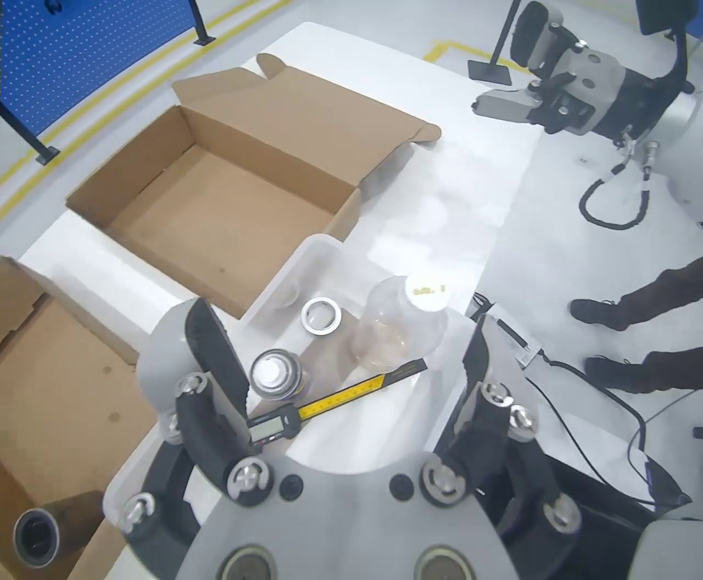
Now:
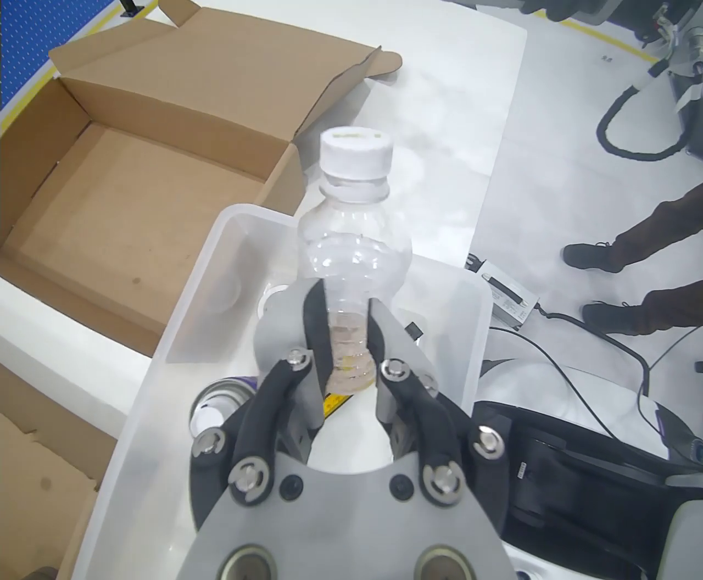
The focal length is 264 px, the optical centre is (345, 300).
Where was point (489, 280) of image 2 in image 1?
[497, 322]
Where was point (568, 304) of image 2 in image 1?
[572, 355]
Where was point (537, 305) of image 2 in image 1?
[541, 351]
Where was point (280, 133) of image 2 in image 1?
[349, 179]
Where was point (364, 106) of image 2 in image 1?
[408, 163]
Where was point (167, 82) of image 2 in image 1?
[268, 129]
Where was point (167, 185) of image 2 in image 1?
[251, 202]
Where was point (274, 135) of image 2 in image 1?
[344, 180]
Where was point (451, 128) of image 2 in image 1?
[474, 188]
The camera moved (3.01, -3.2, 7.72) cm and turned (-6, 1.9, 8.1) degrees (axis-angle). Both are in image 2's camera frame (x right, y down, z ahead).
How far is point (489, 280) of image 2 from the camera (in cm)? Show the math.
Match in image 1: (497, 322)
Lens distortion: small
With the camera's turn undone = (497, 322) rotated by (6, -1.9, -8.1) degrees = (485, 274)
Shift in y = 274 - 280 = -6 px, too small to triangulate
Depth by eye ~ 95.9 cm
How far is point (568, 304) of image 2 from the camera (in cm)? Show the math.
Match in image 1: (572, 355)
Lens distortion: too large to triangulate
Depth by eye ~ 97.6 cm
